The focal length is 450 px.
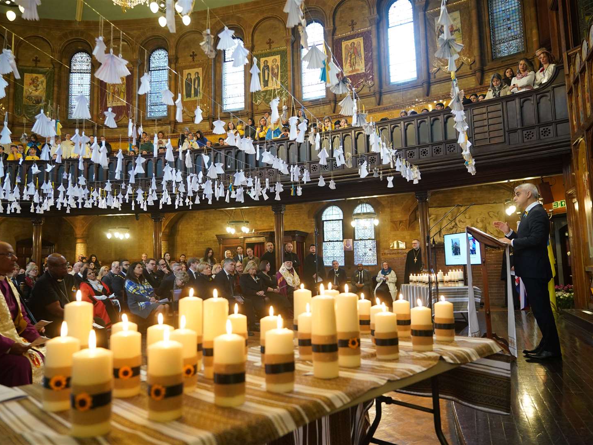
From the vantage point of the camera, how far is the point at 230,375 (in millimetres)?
1231

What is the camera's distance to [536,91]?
1004 cm

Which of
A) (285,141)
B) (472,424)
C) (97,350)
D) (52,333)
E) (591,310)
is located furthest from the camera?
(285,141)

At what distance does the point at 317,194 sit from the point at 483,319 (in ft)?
19.9

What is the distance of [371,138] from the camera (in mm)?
7540

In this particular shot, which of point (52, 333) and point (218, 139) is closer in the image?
point (52, 333)

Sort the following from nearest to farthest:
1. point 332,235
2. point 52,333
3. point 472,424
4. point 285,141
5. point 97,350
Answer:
1. point 97,350
2. point 472,424
3. point 52,333
4. point 285,141
5. point 332,235

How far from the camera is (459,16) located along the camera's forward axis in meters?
15.1

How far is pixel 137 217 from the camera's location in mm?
16925

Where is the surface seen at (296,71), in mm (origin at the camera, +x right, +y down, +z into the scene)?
(6, -5790, 17408)

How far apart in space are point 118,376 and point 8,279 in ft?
10.0

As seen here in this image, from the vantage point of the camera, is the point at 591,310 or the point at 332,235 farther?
the point at 332,235

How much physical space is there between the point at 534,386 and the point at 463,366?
2.09 metres

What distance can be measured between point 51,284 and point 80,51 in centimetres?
1836

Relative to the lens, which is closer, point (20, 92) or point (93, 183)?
point (93, 183)

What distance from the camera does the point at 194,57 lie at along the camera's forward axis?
62.2 feet

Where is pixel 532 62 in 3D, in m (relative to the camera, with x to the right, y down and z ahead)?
(7.15, -4.86, 13.82)

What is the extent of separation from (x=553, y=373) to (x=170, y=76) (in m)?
18.3

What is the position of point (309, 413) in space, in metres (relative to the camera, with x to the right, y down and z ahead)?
(0.04, 0.52, 1.23)

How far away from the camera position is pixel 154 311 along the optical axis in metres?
7.90

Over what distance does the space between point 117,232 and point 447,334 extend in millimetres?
17761

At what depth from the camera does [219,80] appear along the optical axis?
1864cm

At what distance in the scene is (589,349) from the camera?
224 inches
